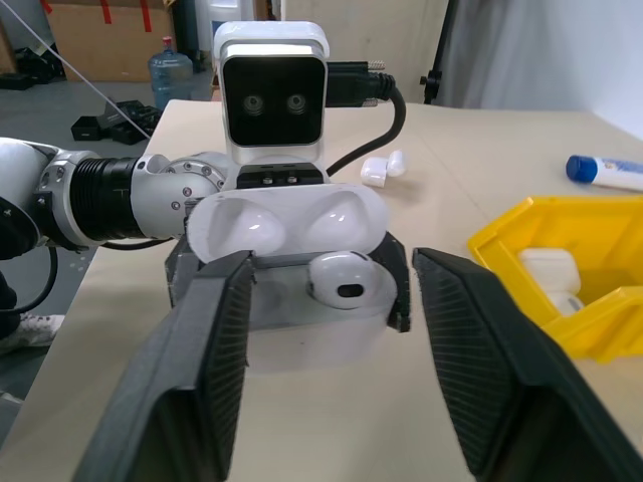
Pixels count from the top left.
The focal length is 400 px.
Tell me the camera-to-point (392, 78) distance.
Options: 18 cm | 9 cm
18 cm
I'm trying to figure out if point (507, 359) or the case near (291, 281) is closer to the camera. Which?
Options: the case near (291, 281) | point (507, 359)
point (507, 359)
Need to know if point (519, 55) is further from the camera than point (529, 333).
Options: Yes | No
Yes
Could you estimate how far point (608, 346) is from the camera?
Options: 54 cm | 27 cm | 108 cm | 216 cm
27 cm
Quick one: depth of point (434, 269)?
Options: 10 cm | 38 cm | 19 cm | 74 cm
10 cm
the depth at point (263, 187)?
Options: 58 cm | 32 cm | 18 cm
18 cm
